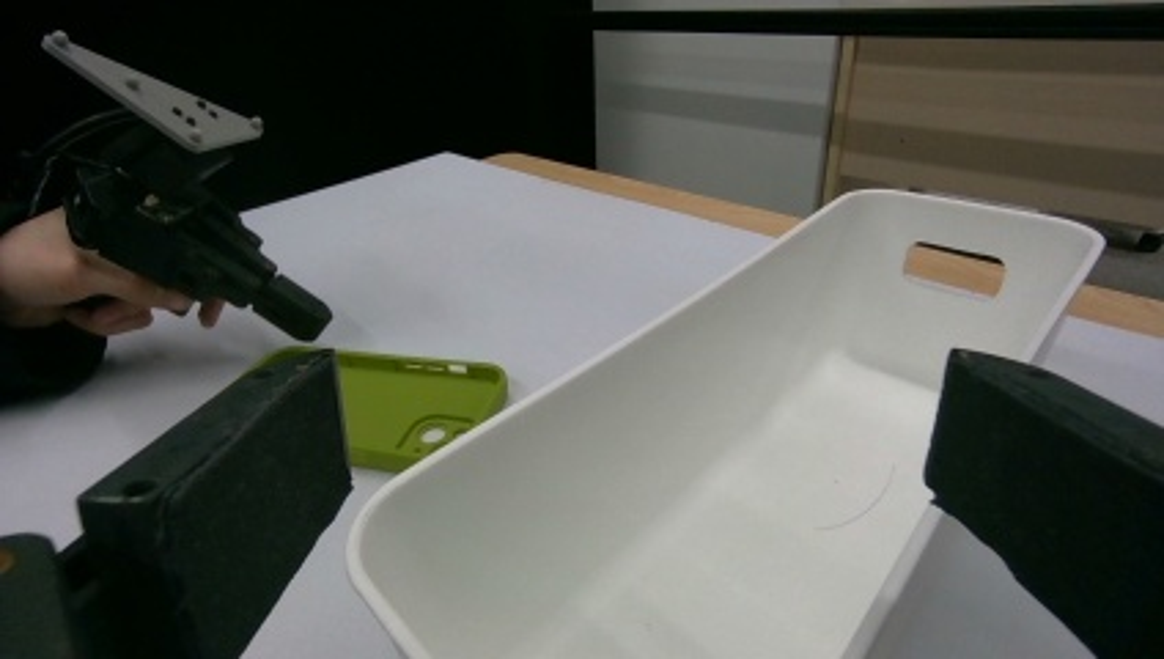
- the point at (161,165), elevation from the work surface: 0.123 m.
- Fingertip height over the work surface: 0.127 m.
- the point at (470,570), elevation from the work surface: 0.050 m.
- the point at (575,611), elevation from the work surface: 0.000 m.
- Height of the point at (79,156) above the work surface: 0.132 m.
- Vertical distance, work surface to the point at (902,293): 0.047 m.
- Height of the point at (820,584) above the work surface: 0.000 m.
